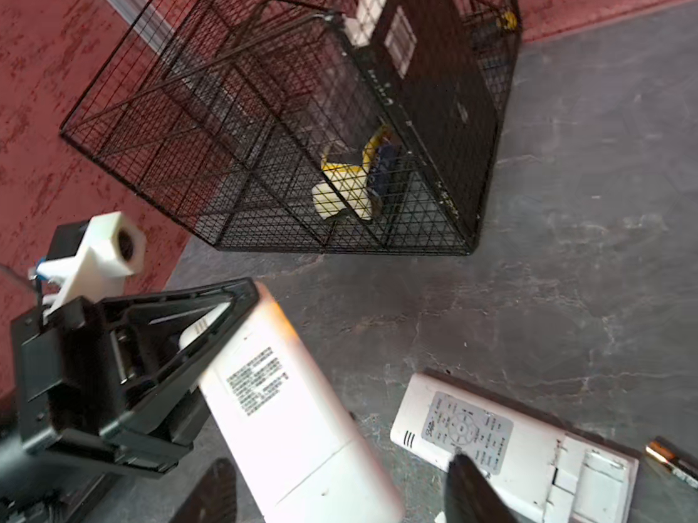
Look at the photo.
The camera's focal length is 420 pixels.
Query: Would the left-right distance between the batteries and the white remote control start shrinking if the batteries rolled toward the left of the picture?
a. no b. yes
Result: b
Query: Sweeping a vertical line from the image's left edge toward its right, would it reach the batteries before the white remote control?
a. no b. yes
Result: a
